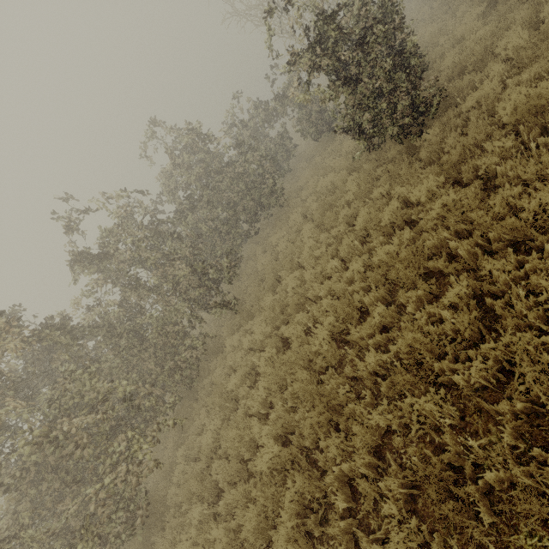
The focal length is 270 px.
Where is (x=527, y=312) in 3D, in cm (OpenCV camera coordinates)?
(306, 46, 333)

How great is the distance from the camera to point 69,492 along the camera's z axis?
6.96 meters

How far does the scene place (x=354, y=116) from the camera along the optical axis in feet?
27.1

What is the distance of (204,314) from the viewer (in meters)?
15.1

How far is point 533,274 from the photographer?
11.9ft

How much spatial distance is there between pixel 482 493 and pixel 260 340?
6.07 metres

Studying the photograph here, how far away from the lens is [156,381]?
9.97 m

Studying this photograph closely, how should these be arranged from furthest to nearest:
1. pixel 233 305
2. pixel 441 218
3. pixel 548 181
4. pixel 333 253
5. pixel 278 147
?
pixel 278 147 → pixel 233 305 → pixel 333 253 → pixel 441 218 → pixel 548 181

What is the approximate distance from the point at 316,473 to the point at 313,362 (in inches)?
89.3

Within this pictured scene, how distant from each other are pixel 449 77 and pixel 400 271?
287 inches

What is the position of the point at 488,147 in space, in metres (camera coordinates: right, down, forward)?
(4.01, -2.39, 5.14)

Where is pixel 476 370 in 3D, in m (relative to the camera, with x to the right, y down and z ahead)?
(2.54, 1.20, 3.45)

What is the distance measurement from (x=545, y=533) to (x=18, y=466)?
351 inches

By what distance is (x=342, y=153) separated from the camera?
39.5ft

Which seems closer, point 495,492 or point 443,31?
point 495,492

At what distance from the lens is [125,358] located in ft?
30.0

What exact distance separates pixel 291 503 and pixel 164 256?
9079mm

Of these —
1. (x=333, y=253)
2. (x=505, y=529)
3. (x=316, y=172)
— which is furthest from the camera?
(x=316, y=172)

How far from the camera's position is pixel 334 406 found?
4812mm

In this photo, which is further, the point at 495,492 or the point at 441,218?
the point at 441,218

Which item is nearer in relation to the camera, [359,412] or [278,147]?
[359,412]

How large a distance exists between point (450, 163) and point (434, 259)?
7.33ft

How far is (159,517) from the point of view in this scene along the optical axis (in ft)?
24.6
